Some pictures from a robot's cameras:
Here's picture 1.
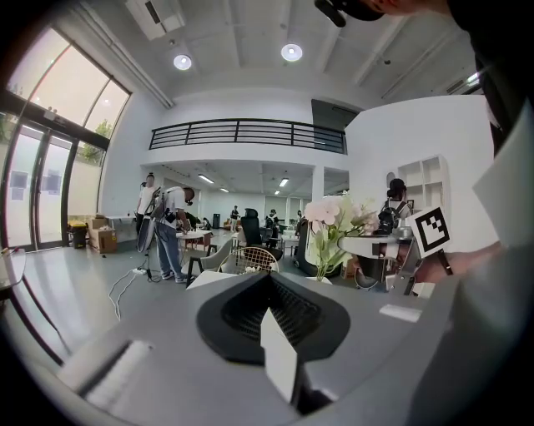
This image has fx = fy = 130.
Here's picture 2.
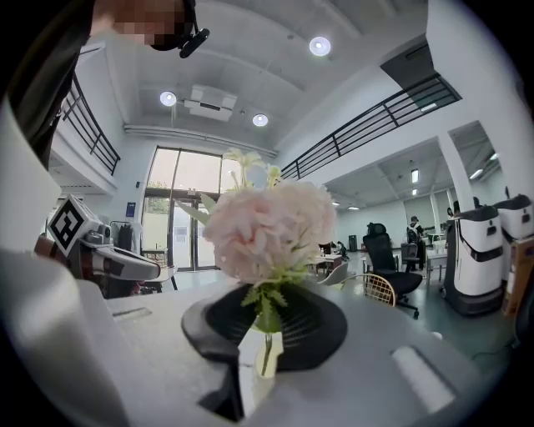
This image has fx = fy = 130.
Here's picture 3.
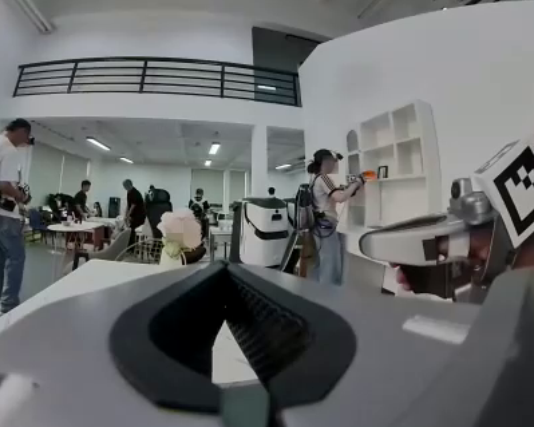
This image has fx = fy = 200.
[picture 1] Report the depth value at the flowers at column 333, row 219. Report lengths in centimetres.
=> Roughly 20 centimetres.
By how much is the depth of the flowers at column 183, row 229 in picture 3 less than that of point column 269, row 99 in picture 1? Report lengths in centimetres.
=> 269 centimetres.
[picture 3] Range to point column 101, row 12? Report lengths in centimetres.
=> Roughly 194 centimetres.
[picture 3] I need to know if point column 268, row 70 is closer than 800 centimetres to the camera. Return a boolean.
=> True
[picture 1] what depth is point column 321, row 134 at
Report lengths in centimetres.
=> Roughly 320 centimetres.
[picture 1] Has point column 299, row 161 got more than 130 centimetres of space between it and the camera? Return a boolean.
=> True
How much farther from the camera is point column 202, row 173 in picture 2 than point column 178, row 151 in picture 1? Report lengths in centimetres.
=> 146 centimetres.
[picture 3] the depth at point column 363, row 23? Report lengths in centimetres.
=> Roughly 422 centimetres.
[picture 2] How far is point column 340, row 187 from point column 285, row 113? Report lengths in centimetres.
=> Roughly 361 centimetres.
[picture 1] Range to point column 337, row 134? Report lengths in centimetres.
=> Roughly 322 centimetres.
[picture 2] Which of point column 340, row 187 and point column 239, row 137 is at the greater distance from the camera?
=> Point column 239, row 137.
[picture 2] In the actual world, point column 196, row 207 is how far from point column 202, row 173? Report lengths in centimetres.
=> Roughly 139 centimetres.
